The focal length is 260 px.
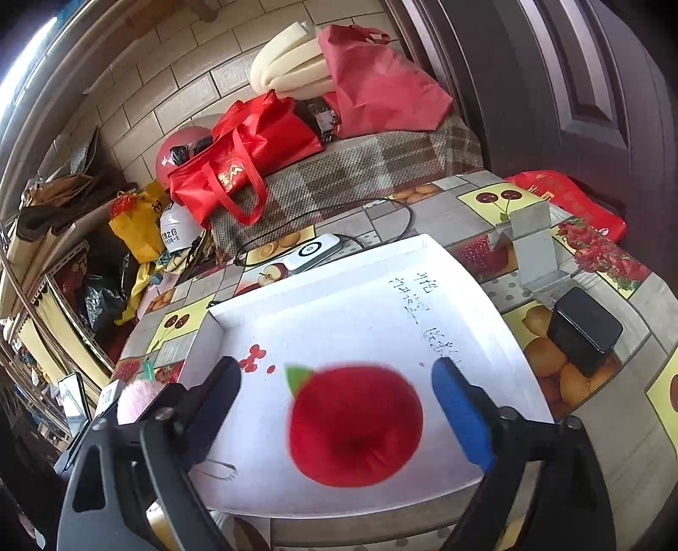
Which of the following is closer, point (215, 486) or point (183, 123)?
point (215, 486)

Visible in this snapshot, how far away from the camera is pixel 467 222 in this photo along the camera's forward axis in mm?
334

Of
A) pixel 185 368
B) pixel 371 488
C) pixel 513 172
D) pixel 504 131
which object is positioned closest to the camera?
pixel 371 488

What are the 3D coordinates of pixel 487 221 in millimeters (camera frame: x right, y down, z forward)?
(214, -94, 318)

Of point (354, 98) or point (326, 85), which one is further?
point (326, 85)

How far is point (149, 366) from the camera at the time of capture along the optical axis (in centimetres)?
35.0

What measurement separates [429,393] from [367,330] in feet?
0.300

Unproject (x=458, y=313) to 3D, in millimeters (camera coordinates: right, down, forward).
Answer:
(114, 24, 225)

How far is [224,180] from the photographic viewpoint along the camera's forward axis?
0.535 metres

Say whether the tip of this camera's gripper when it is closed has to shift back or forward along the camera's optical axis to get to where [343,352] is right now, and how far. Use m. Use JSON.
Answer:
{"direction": "forward", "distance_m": 0.111}

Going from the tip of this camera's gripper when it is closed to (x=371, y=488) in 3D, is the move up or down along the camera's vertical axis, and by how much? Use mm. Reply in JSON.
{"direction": "down", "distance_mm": 99}

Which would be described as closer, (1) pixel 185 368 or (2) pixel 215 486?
(2) pixel 215 486

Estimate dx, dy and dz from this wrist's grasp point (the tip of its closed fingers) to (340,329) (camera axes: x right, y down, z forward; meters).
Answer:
(0.004, 0.006, 0.135)

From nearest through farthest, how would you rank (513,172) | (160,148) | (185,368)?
(185,368) → (513,172) → (160,148)

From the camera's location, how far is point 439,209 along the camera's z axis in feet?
1.272

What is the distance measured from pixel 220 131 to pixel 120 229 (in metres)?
0.455

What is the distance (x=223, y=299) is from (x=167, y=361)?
14.8 cm

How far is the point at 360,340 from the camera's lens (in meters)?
0.245

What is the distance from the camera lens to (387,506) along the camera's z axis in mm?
124

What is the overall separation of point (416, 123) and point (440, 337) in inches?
18.35

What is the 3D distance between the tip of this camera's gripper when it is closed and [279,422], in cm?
11.9

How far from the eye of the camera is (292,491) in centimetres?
14.8

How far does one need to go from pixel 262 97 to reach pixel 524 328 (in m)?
0.668

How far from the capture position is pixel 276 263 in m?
0.459

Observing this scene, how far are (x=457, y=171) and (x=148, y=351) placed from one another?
2.475 feet

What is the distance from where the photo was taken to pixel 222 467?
17.7cm

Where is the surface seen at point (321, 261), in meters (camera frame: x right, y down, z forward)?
(-0.021, -0.038, 0.382)
